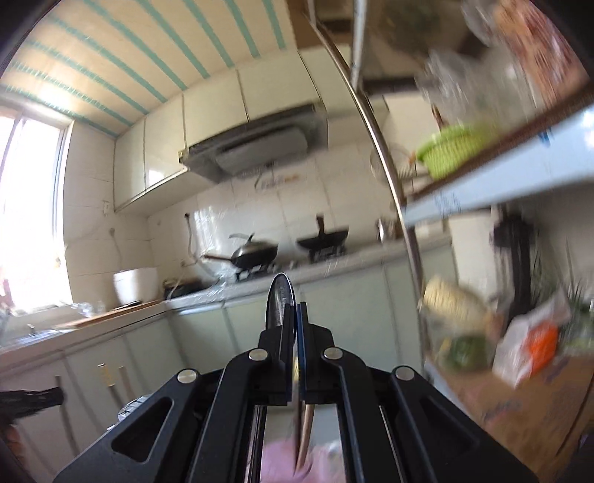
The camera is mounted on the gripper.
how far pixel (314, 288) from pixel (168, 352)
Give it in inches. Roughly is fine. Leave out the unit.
34
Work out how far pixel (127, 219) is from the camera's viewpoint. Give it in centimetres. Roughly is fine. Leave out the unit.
152
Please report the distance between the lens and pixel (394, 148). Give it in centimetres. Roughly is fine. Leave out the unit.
127
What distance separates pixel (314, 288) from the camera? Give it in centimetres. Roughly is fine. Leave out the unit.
101
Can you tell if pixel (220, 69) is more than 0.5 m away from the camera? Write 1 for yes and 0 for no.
1
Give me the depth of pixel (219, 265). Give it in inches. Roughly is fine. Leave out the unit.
65
